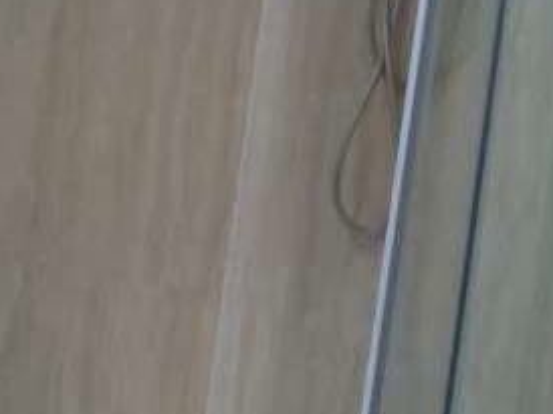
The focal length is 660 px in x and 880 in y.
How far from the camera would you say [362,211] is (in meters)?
1.18

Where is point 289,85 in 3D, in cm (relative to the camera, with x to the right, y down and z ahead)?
(2.9, -18.9, 138.2)

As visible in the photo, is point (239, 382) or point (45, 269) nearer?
point (45, 269)

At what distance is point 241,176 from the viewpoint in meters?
1.46

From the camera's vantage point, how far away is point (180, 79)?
137.1 cm

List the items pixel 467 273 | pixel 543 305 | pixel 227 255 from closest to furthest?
pixel 467 273, pixel 543 305, pixel 227 255

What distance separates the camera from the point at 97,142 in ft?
4.14

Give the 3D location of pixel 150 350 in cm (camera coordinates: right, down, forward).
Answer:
(-25.9, 22.1, 135.6)

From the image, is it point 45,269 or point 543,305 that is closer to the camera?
point 543,305

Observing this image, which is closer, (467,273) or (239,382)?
(467,273)

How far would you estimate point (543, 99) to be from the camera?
37.74 inches

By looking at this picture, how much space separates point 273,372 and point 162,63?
0.51 metres

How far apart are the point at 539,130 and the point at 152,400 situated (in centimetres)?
85.2

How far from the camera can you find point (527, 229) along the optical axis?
948mm

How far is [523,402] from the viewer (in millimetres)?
913

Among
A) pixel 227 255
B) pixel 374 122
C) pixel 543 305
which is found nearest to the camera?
pixel 543 305

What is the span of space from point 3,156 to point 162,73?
0.34m

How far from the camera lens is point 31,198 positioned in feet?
3.90

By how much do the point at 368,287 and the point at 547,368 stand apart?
33.6 centimetres

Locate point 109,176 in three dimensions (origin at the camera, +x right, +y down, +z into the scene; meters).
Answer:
(-0.320, -0.044, 1.282)

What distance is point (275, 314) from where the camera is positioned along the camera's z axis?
4.290 feet

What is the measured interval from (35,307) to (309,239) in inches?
20.28

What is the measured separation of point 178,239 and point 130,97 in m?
0.24
